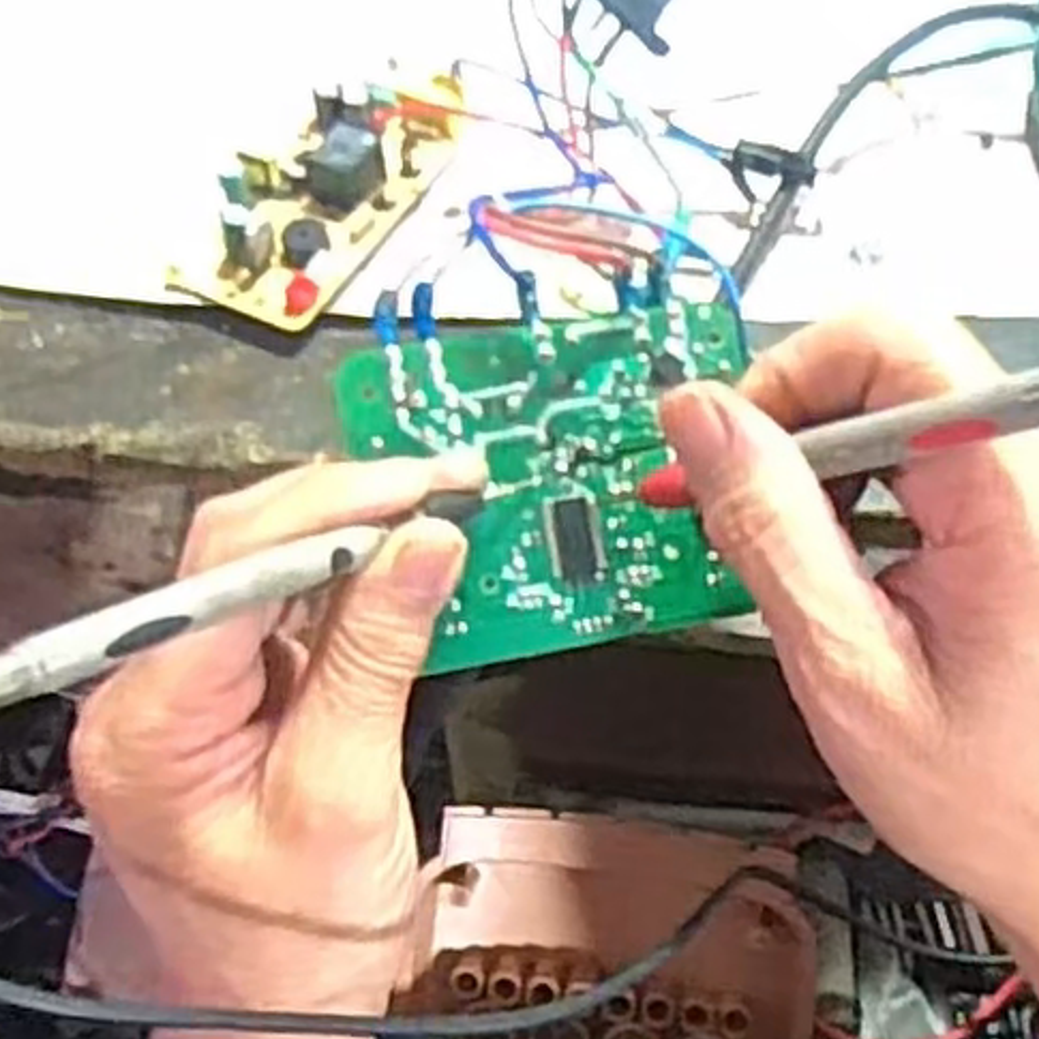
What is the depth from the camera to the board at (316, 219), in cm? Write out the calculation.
Edges: (442, 72), (233, 314)
Actual size across the view ≈ 9.3 cm
Size in pixels = sqrt((442 - 233)^2 + (314 - 72)^2) = 320 px
Focal length ≈ 1360 px
Depth = focal length * actual size / size in pixels = 1360 * 9.3 / 320 = 39.5 cm
